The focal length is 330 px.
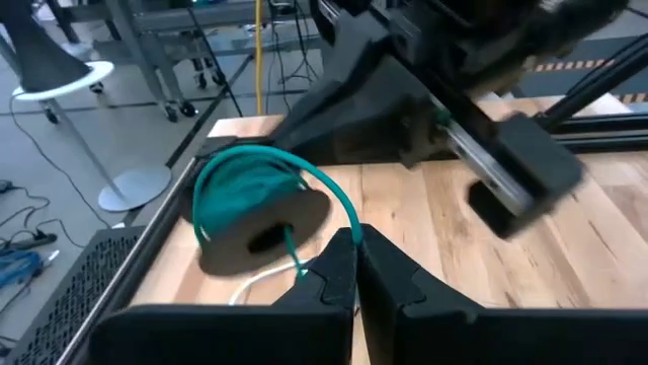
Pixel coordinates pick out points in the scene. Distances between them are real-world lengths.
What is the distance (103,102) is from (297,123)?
11.485ft

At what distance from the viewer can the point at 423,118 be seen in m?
0.14

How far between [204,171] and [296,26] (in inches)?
85.06

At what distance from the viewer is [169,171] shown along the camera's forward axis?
6.323 ft

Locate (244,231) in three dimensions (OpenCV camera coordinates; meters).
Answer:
(-0.037, 0.021, 0.149)

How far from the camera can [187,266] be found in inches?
16.26

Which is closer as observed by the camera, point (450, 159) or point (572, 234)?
point (572, 234)

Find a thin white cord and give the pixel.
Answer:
[254, 278]

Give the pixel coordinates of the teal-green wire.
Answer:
(342, 195)

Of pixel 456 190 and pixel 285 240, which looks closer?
pixel 285 240

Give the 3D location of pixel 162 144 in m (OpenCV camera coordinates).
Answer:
(-1.127, -0.283, 2.242)

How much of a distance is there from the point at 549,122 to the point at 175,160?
6.688ft

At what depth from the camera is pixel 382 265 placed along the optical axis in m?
0.08

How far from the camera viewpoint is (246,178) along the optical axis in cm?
14.7

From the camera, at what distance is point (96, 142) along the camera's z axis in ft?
7.82

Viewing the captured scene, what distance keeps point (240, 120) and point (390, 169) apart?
360mm

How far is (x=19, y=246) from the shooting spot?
1.60 meters

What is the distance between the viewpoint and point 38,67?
1.34 m
